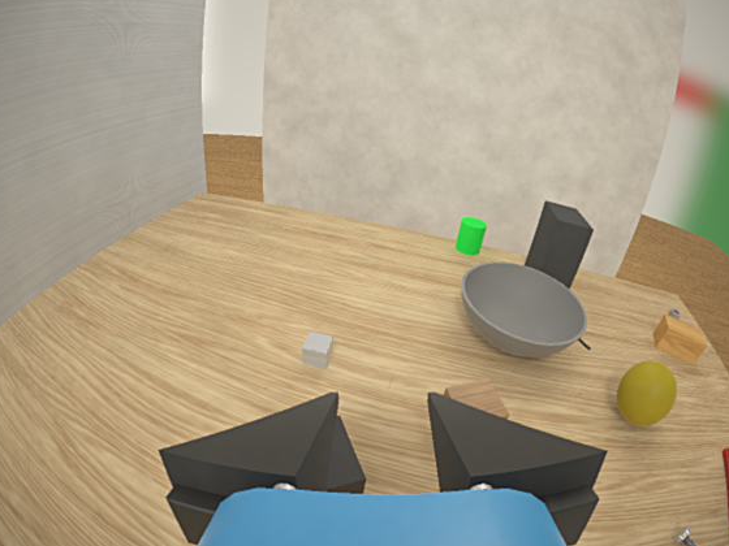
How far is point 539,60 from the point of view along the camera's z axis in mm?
483

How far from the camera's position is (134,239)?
39.8cm

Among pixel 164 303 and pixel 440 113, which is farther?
pixel 440 113

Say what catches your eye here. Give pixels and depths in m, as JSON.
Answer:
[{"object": "cylinder", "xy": [470, 235], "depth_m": 0.419}, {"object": "ball", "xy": [646, 393], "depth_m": 0.183}, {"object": "bowl", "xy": [521, 310], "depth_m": 0.330}, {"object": "box", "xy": [559, 242], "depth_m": 0.322}, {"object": "cube", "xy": [318, 350], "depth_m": 0.247}, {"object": "block", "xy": [678, 339], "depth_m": 0.263}]

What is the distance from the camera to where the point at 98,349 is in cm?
23.4

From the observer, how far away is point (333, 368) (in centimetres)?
25.8

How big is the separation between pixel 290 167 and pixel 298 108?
140mm

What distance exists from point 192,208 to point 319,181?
1.073 feet

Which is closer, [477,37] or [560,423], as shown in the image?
[560,423]

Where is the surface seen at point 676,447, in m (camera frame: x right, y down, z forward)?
(0.270, 0.158, 0.175)

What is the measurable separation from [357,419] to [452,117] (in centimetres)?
58.0

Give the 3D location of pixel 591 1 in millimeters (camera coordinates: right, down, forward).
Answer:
(423, -511, 380)

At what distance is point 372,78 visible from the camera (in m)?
0.597

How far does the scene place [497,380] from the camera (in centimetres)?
25.5

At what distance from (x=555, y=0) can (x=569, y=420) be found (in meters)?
0.683

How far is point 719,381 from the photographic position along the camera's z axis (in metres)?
0.228

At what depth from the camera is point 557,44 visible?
0.454m

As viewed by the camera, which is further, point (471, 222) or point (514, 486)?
point (471, 222)
